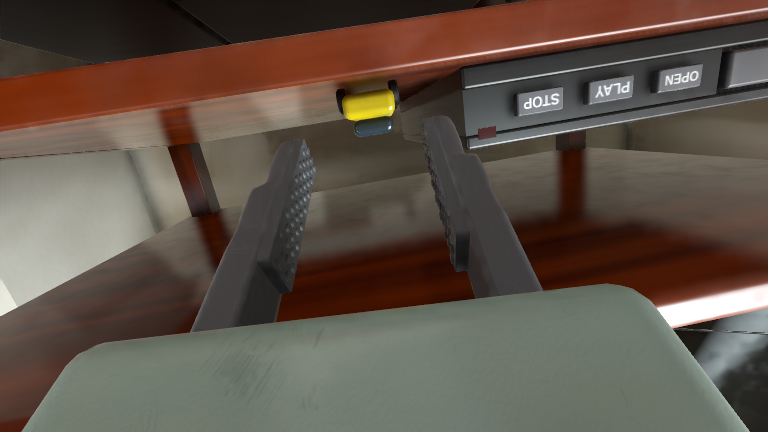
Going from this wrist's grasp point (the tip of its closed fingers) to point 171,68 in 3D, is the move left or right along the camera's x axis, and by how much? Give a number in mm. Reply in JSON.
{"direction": "left", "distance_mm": 82}

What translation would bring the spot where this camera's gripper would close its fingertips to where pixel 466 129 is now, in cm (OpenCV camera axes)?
(5.3, -1.2, 3.7)

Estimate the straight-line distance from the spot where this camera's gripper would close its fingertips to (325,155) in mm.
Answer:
600

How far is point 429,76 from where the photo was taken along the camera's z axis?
0.178m

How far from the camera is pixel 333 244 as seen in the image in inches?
11.59

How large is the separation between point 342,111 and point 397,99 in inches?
1.22

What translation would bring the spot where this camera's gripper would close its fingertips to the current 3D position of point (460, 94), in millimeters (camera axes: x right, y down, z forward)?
(49, -30, 35)

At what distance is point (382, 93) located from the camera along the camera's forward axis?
0.157m

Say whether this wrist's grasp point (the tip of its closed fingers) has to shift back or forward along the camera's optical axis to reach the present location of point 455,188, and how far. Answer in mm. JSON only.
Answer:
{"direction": "back", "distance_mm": 46}

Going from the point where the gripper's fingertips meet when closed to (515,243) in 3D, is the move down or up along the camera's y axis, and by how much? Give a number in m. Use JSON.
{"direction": "down", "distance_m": 0.042}

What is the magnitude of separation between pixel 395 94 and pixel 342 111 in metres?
0.031

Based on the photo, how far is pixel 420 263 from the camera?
0.226m

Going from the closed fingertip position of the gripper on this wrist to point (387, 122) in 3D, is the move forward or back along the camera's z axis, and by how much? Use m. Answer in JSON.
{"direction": "forward", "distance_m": 0.048}

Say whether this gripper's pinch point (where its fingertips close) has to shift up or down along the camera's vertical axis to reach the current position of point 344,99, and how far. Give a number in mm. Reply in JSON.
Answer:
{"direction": "up", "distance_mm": 25}

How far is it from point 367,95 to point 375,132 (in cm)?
2.6

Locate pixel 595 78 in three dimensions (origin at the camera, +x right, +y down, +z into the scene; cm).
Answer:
(11.6, -7.6, 16.7)

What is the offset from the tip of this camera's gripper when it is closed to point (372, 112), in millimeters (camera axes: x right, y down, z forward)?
(2, -19, 31)

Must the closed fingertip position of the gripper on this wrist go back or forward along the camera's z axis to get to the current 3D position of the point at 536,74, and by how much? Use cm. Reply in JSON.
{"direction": "forward", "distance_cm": 3.3}

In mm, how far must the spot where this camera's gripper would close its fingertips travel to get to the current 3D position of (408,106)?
202

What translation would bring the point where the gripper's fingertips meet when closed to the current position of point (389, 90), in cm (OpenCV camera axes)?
(1.1, -3.0, 2.8)
